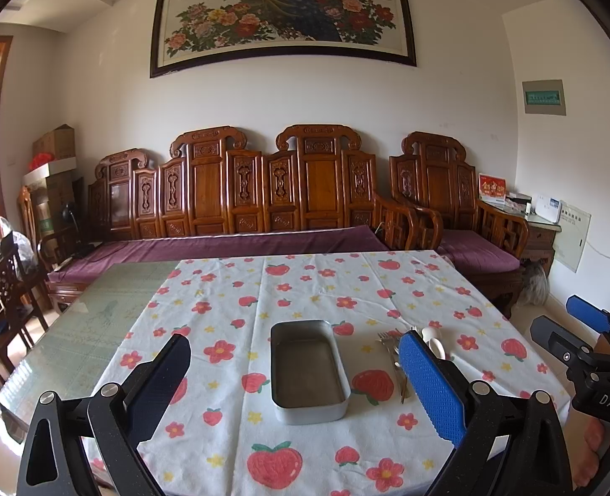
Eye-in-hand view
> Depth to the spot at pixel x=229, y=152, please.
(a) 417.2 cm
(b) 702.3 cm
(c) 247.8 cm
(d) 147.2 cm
(d) 147.2 cm
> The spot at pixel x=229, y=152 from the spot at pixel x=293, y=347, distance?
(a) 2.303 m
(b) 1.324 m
(b) 1.324 m
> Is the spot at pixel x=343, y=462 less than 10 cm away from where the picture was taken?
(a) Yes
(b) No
(b) No
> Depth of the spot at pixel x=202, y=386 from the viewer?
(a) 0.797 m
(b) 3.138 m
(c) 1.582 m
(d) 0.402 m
(d) 0.402 m
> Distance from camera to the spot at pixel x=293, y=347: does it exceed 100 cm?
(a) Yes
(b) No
(b) No
